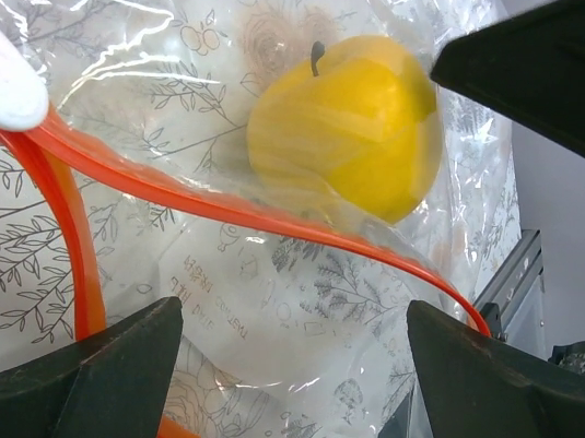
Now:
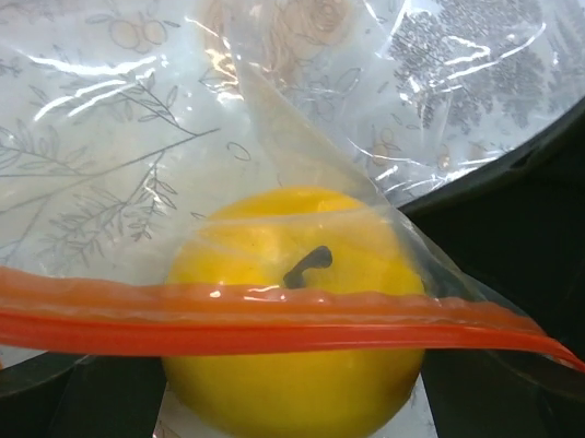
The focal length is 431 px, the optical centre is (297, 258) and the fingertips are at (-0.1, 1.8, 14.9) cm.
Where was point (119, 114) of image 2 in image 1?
[186, 103]
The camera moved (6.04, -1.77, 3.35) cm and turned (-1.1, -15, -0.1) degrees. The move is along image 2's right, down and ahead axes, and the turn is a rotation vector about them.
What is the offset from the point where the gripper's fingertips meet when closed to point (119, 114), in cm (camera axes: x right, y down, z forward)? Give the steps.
Match in image 1: (186, 103)
Lens distortion: small
With the camera's turn undone = (186, 103) rotated by (1.1, 15, 0.1) degrees = (301, 99)
Shift in x = 301 - 119 = 182 px
Pixels from centre = 301 - 297 = 4 px
Depth = (focal length * move right - pixels from centre * move ahead) / shift = (431 * 6.04 - 4 * 3.35) / 182 = (2603.24 - 13.4) / 182 = 2589.84 / 182 = 14.2 cm
Right of the camera = (x - centre x) * depth / focal length = (119 - 297) * 14.2 / 431 = -5.9 cm
Down from the camera = (y - centre y) * depth / focal length = (114 - 258) * 14.2 / 431 = -4.7 cm
Offset = (right, down, depth) - fingertips = (-5.9, -4.7, 14.2) - (-0.1, 1.8, 14.9) = (-5.8, -6.5, -0.7) cm
Between the fingers? no
